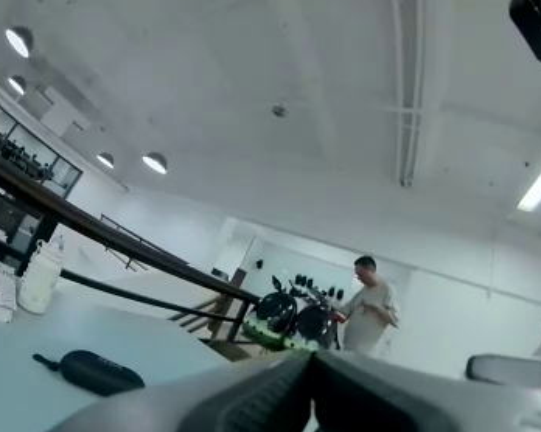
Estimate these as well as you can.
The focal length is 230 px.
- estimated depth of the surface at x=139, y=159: 610 centimetres.
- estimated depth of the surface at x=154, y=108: 459 centimetres.
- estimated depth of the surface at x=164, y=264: 112 centimetres.
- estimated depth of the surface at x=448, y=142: 245 centimetres.
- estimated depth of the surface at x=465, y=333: 229 centimetres.
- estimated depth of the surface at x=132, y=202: 612 centimetres.
